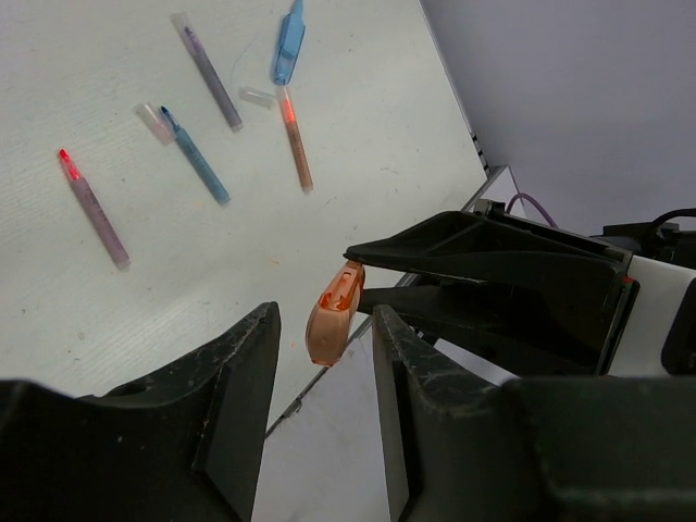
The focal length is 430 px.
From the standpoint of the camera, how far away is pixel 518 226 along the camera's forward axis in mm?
233

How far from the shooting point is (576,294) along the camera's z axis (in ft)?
0.616

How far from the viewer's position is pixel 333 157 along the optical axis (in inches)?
21.13

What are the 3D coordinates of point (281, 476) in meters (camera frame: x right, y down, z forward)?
(-0.066, 0.237, 0.475)

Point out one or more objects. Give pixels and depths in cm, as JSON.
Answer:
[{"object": "grey-purple pen", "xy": [209, 74], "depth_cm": 42.6}, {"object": "red-tipped purple pen", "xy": [97, 212], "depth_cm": 35.6}, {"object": "blue pen", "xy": [199, 158], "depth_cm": 41.5}]

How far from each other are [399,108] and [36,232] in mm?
481

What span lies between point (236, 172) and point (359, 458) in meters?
0.388

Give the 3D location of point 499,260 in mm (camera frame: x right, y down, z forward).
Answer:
(76, -2, 202)

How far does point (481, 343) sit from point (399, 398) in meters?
0.149

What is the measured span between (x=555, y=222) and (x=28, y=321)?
0.836 metres

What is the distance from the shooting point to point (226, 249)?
440 mm

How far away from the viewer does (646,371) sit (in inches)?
7.47

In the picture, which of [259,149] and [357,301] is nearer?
[357,301]

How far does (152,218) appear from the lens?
39.3cm

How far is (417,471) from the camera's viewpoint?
0.196 feet

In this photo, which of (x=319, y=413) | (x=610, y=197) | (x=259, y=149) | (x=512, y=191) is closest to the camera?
(x=259, y=149)

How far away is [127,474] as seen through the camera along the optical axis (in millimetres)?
52

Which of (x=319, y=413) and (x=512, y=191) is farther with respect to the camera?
(x=512, y=191)
